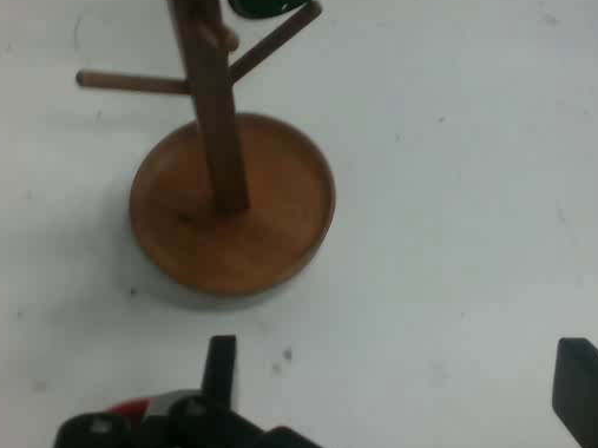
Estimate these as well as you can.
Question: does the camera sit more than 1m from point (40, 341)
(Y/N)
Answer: N

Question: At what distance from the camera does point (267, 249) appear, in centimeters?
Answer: About 51.0cm

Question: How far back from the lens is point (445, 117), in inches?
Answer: About 22.7in

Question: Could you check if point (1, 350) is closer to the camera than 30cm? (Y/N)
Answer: N

